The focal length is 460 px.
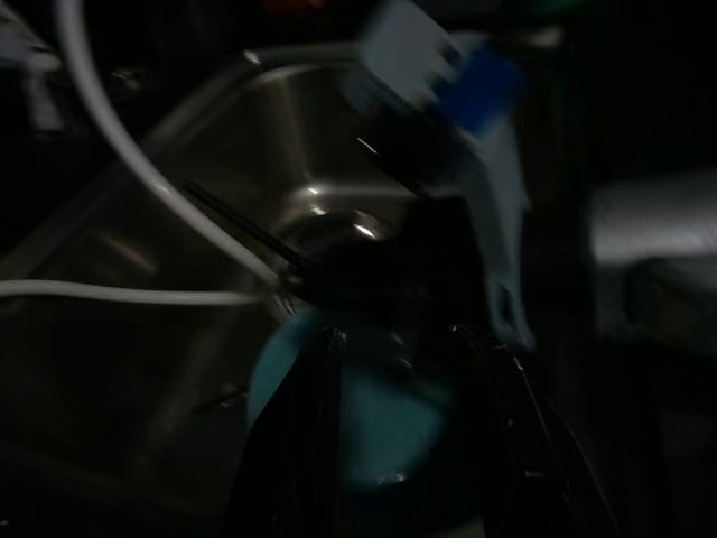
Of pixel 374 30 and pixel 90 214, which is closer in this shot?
pixel 374 30

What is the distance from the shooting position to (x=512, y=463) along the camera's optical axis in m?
0.07

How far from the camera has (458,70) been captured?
0.391ft

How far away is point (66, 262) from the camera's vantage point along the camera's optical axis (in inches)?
12.96

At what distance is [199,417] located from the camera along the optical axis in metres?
0.40

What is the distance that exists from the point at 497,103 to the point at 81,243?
33.9cm

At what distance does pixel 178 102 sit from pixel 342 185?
0.694 ft

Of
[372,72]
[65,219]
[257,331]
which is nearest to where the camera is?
[372,72]

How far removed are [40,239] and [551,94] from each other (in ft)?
1.47

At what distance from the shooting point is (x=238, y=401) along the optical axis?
15.93 inches

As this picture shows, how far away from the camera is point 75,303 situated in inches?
12.73

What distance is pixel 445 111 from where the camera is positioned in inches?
4.60

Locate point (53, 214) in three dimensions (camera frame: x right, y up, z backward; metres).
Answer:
(-0.239, 0.038, -0.340)

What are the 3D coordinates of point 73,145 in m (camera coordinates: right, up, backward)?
(-0.249, 0.101, -0.379)

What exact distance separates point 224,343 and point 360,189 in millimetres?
257

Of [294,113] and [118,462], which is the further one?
[294,113]

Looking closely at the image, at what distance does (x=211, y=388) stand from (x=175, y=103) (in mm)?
292

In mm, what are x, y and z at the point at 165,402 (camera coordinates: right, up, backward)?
(-179, -124, -400)

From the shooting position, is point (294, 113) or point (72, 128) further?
point (294, 113)

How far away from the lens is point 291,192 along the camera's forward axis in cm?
57.8

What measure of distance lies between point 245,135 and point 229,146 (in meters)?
0.03

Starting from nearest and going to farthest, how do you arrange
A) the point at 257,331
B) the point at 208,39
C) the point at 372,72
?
the point at 372,72
the point at 257,331
the point at 208,39

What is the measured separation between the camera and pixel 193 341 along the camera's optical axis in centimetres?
42.8
